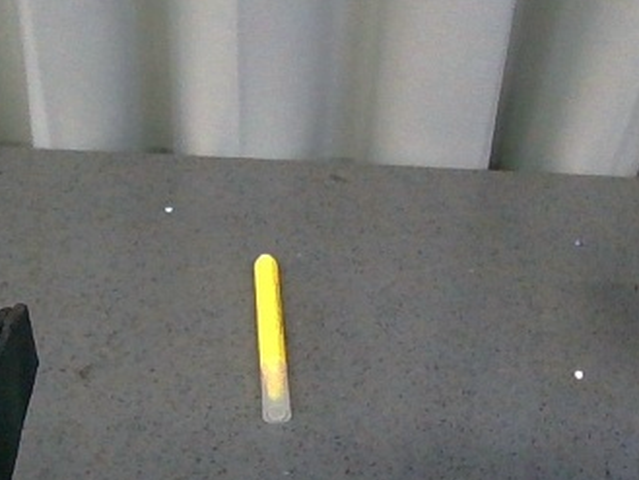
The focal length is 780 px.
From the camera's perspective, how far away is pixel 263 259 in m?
0.53

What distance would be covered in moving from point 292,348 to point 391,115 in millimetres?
254

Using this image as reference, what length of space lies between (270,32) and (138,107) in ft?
0.46

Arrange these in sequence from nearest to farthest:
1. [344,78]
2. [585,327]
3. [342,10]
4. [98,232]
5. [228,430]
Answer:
[228,430], [585,327], [98,232], [342,10], [344,78]

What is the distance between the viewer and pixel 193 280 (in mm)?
520

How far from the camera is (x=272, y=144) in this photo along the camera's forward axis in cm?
65.3

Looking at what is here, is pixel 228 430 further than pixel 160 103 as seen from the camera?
No

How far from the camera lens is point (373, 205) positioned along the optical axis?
612mm

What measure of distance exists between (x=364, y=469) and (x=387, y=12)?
355 mm

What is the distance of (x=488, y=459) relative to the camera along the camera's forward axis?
423 millimetres

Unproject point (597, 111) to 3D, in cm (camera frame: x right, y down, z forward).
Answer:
(22.8, -10.6, 64.5)

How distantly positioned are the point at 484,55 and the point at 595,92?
106mm

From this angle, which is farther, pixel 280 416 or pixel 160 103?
pixel 160 103

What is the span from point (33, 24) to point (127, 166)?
0.443ft

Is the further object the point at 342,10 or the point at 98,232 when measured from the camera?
the point at 342,10

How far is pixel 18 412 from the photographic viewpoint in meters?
0.10

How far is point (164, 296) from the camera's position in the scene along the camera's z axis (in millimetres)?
505

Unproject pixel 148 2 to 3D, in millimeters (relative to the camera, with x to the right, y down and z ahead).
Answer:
(-136, -189, 597)

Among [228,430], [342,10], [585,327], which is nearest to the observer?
[228,430]

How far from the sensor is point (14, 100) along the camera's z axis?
0.65 meters

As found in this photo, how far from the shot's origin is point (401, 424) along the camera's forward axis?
437mm

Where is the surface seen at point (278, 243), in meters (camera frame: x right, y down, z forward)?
(-0.030, 0.002, 0.562)

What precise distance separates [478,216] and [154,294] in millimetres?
259
